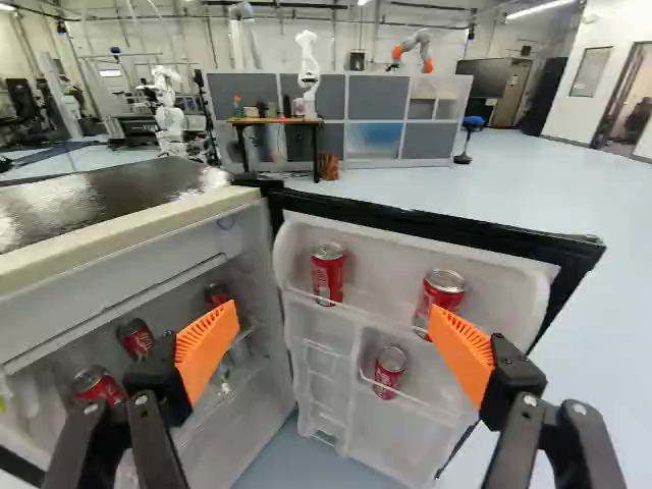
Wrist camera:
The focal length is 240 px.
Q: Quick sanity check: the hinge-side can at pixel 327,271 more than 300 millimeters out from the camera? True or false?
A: True
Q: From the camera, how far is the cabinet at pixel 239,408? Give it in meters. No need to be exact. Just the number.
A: 0.83
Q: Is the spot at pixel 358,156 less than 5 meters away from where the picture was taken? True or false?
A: True
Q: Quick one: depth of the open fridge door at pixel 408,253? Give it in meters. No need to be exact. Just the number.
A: 0.36
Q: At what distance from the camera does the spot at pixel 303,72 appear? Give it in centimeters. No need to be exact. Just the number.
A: 243
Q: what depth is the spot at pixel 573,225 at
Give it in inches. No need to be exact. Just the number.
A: 86
